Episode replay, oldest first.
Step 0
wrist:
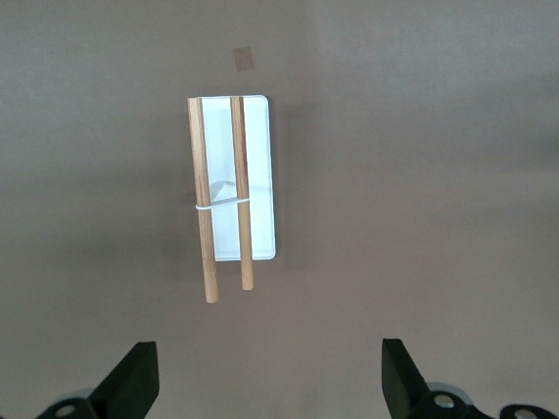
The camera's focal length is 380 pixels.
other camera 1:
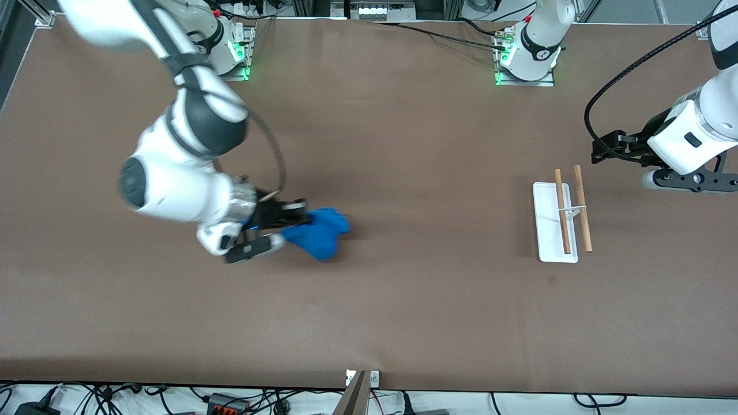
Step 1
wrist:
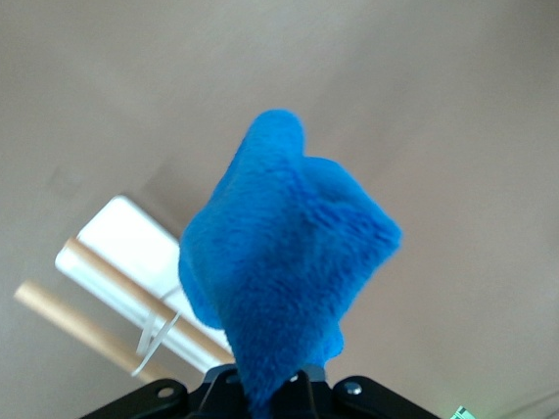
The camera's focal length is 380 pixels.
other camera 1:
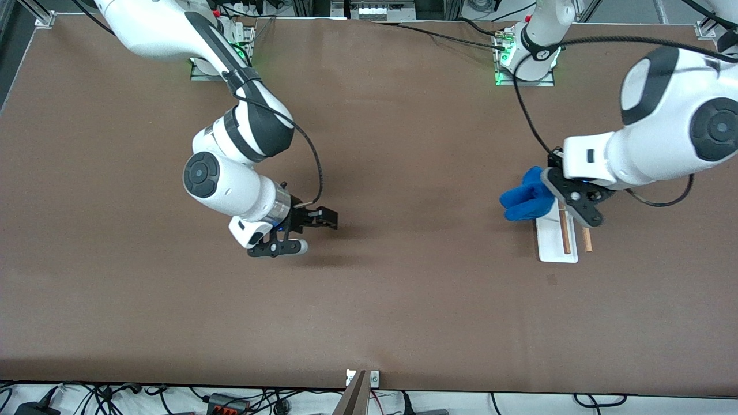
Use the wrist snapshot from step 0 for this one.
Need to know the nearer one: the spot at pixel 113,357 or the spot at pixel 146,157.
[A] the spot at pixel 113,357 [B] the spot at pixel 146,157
B
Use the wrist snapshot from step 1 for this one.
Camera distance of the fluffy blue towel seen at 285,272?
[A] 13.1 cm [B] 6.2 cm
A
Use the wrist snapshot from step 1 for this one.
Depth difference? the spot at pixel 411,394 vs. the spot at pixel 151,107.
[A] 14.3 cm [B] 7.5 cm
A
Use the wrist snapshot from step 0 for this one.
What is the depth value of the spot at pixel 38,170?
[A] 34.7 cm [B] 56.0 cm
B
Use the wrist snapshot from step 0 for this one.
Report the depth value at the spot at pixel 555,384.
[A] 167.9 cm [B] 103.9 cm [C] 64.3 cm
C
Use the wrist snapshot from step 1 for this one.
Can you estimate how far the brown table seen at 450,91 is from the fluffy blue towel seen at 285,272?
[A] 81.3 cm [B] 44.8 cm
B
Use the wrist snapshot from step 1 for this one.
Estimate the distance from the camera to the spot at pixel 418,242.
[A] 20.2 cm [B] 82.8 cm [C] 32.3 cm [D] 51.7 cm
D
